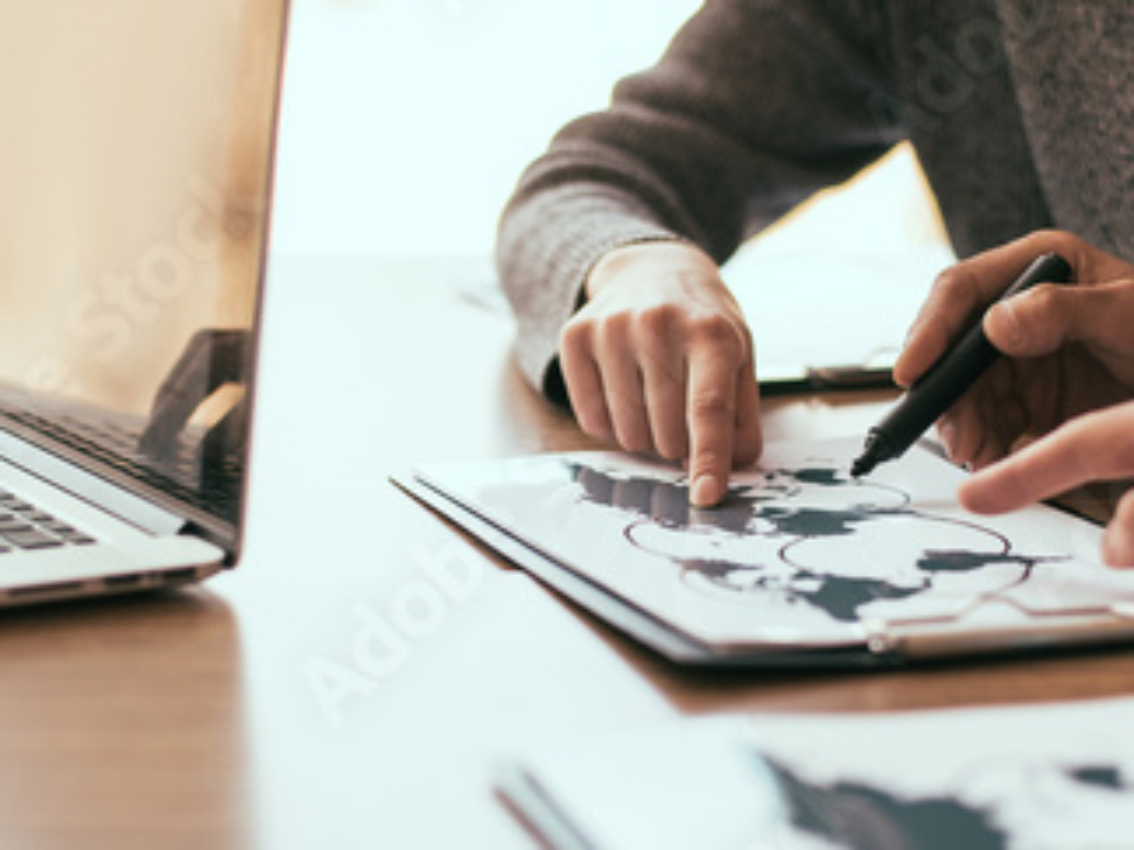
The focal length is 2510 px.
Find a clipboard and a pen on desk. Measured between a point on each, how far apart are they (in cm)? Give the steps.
Clipboard: pixel (810, 557), depth ~ 85.8 cm
Pen on desk: pixel (950, 376), depth ~ 96.8 cm
Gap across the image ~ 9.1 cm
Depth gap = 96.8 - 85.8 = 11.0 cm
Distance = sqrt(gap across the image**2 + depth gap**2) = sqrt(9.1**2 + 11.0**2) = 14.3 cm
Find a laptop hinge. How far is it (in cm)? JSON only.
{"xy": [47, 466], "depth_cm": 94.3}
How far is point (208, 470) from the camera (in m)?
0.84
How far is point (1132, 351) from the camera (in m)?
1.00
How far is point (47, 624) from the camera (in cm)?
81.1
